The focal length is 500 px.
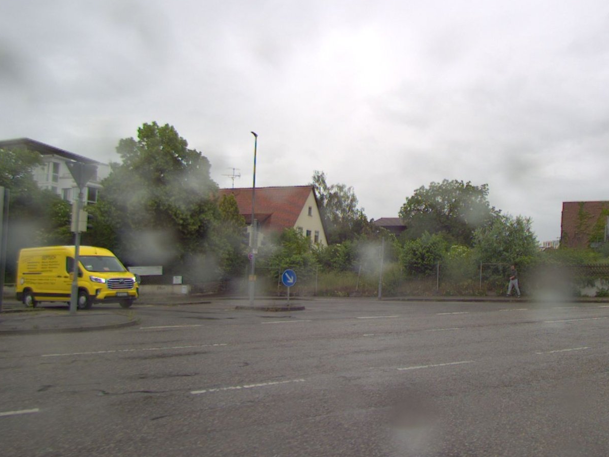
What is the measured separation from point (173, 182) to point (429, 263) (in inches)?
674

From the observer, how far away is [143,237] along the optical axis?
3370 centimetres

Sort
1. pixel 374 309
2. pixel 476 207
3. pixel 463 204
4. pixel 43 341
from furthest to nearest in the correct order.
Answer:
1. pixel 463 204
2. pixel 476 207
3. pixel 374 309
4. pixel 43 341

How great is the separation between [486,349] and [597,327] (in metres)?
4.60

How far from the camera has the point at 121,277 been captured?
20.0m

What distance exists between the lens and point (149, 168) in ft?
112

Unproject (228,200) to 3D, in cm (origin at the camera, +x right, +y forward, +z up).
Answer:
(-732, 4994, 261)

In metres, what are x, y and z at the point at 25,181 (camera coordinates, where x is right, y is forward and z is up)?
(-22.43, 43.29, 3.55)

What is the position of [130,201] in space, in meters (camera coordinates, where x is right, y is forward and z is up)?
(-10.61, 32.04, 1.51)

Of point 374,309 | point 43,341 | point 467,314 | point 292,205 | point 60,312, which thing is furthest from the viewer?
point 292,205

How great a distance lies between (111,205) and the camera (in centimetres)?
3319

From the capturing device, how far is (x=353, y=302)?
731 inches

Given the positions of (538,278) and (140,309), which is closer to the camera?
(140,309)

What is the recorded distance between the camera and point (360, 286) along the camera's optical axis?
97.0 feet

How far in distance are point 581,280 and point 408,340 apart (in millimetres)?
21382

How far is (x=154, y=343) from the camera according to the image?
869 centimetres

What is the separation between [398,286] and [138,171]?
1847 centimetres

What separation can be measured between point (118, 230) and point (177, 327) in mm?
29882

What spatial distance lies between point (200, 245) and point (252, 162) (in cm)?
734

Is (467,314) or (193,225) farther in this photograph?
(193,225)

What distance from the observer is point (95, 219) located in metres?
38.6

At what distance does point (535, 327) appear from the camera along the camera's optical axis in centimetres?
1090
